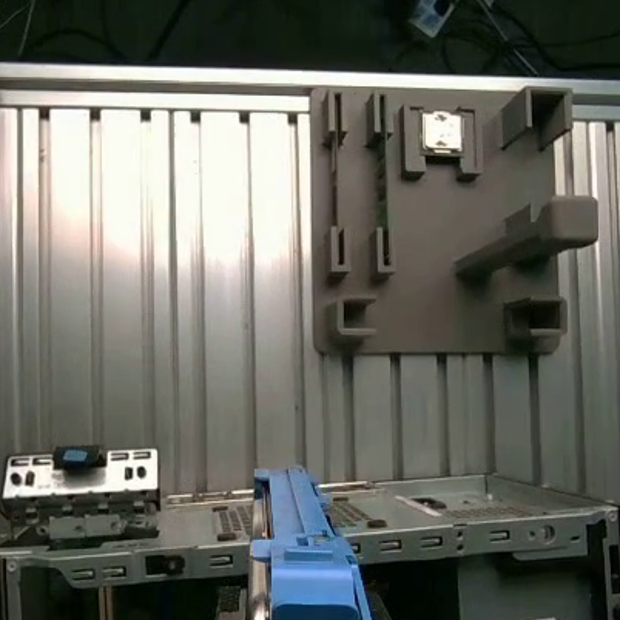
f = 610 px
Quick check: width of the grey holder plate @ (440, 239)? about 8.1 in
